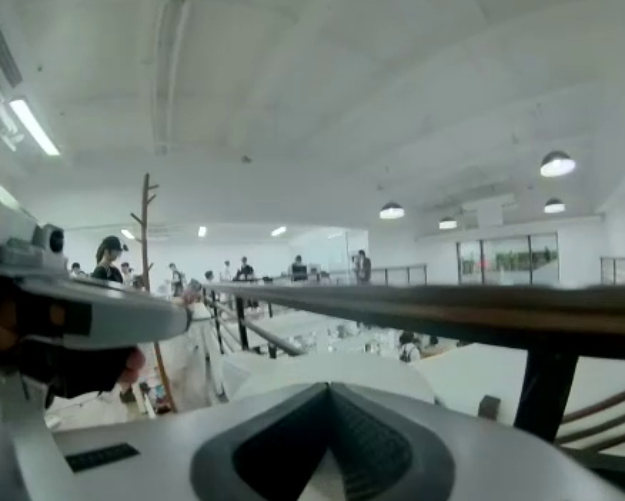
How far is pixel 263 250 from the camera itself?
5.011 m

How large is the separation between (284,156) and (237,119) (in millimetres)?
1248

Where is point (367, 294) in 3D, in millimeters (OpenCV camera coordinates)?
(99, 79, 374)

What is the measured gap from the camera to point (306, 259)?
520.1cm

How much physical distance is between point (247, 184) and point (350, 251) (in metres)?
2.877

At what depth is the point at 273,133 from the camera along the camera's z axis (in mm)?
3632

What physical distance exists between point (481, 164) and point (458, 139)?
1.010 m

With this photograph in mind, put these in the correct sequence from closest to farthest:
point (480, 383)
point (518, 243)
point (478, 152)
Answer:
point (480, 383) → point (478, 152) → point (518, 243)

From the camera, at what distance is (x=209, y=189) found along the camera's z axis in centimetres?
404.4

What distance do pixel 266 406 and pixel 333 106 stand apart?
379.0 cm

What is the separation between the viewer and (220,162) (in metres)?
3.935

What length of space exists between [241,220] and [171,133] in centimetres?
206.3

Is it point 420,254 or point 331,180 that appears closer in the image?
point 331,180

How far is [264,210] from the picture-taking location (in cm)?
449.6

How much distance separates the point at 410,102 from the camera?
2786 mm

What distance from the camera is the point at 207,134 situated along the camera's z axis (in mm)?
3408

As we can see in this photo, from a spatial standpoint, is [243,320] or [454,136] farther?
[454,136]

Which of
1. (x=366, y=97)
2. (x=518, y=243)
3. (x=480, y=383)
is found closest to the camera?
(x=480, y=383)

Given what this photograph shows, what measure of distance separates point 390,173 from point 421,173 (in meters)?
0.708

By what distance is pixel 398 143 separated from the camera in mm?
3689

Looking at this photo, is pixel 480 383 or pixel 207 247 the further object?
pixel 207 247

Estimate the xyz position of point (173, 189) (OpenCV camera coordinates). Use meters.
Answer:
(-2.668, -1.228, 3.817)

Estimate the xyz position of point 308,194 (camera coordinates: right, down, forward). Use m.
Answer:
(-0.083, -1.206, 4.661)
